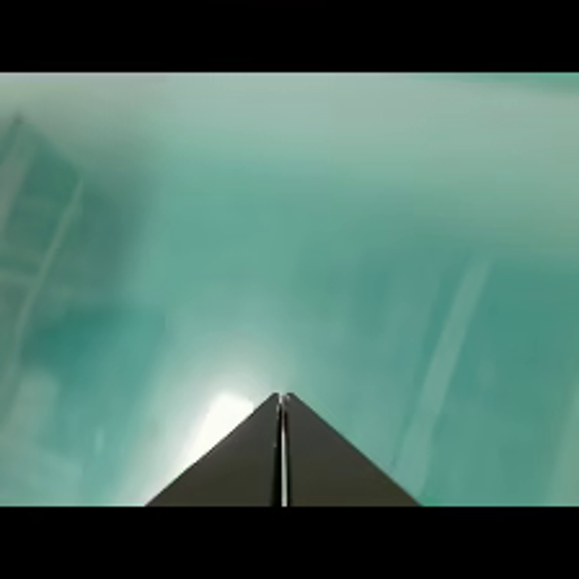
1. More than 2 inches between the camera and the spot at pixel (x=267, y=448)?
yep
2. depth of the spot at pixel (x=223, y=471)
~4.6 inches
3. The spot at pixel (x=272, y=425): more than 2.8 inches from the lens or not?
yep
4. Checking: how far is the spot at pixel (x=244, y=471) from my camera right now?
~4.6 inches
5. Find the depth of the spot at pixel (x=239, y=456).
~4.8 inches
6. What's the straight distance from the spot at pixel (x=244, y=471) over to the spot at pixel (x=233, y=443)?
~0.6 inches
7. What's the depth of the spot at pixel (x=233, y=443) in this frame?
~5.2 inches
